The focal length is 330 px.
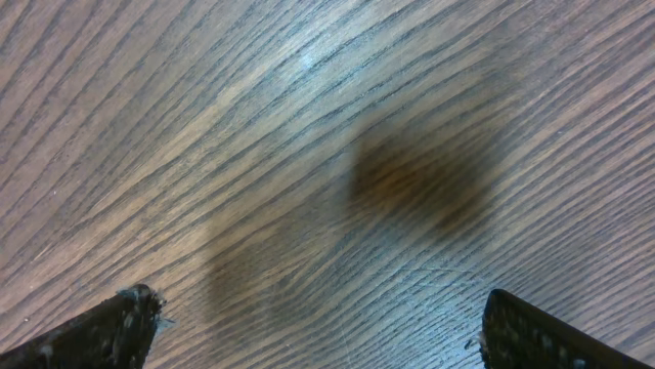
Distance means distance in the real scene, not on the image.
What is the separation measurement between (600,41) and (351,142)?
0.294 feet

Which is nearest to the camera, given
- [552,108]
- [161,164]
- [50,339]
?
[50,339]

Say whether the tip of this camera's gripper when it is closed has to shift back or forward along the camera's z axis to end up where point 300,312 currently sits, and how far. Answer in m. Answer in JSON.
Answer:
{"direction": "forward", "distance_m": 0.046}

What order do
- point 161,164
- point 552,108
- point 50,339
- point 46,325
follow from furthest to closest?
point 46,325, point 161,164, point 552,108, point 50,339

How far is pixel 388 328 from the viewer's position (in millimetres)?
137

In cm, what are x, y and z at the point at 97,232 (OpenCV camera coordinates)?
(-10.1, 2.2, 14.7)

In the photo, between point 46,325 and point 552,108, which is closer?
point 552,108

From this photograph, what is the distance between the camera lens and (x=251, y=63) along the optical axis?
126 mm

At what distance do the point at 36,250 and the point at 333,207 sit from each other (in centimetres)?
14.1

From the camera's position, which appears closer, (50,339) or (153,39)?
(50,339)

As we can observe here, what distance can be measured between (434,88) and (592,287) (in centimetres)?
9.6

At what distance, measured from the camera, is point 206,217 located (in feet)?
0.456

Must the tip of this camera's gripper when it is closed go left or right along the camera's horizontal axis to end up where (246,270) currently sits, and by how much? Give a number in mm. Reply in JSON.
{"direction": "left", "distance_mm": 33}

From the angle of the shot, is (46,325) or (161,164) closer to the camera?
(161,164)

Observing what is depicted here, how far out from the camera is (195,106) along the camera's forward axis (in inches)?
5.19

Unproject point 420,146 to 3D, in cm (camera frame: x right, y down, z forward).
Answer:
(3.6, -1.4, 12.3)

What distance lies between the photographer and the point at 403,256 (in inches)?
5.17

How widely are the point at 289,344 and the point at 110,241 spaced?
92mm

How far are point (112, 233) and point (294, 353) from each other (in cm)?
9.6

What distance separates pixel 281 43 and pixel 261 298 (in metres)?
0.104

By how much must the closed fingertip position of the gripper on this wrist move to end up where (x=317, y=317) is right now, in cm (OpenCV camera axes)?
(-0.3, 2.2, 4.6)

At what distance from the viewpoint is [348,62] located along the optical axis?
0.122 m

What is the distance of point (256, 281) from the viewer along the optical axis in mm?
141

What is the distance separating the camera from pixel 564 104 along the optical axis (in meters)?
0.115

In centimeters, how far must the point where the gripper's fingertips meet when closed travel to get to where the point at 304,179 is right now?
5.2

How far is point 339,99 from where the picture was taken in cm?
12.4

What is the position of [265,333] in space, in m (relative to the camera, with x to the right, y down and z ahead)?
(-0.026, 0.066, 0.145)
